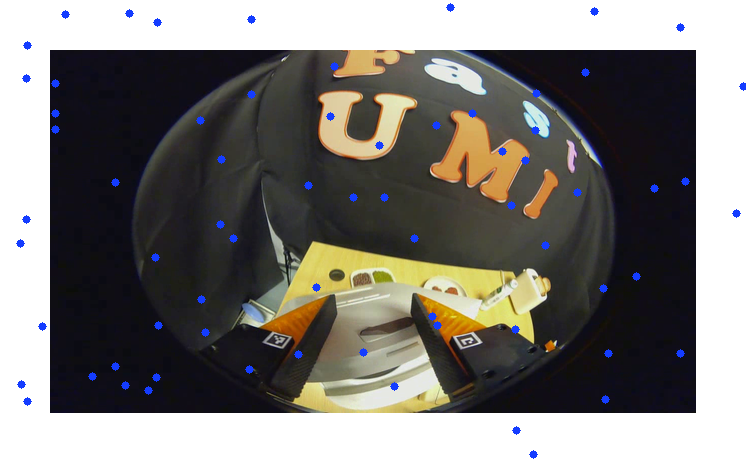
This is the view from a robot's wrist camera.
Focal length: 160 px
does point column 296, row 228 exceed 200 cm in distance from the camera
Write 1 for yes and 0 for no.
0
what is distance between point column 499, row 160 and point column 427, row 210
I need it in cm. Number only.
37.4
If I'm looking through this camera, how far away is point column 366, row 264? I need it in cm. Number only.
62.1
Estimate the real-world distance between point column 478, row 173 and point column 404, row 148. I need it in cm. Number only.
27.9
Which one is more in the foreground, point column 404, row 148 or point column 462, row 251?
point column 404, row 148
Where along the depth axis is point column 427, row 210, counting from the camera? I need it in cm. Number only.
58.9
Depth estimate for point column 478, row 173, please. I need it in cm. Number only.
44.2
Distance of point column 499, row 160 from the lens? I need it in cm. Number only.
38.2
